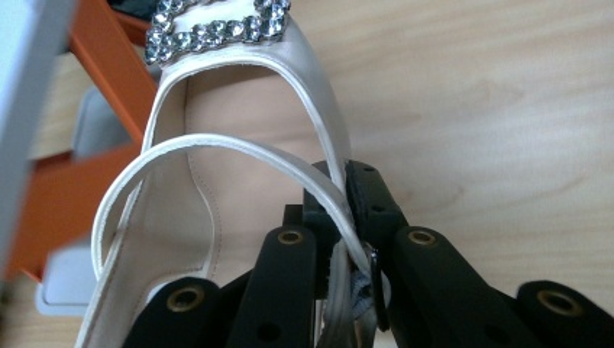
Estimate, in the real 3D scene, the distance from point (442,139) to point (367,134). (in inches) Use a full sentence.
distance from point (442,139) to point (367,134) is roughly 2.2 in
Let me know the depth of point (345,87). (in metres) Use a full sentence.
The camera sees point (345,87) at a depth of 0.265 m.
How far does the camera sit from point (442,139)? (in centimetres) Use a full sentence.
From where the picture was taken, point (442,139) is about 22.4 cm away.
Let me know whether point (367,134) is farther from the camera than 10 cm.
yes
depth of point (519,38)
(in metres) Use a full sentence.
From the lens, point (519,38) is about 0.223 m away.
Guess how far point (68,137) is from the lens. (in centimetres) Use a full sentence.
The distance between the lens and point (68,137) is 39.3 cm.
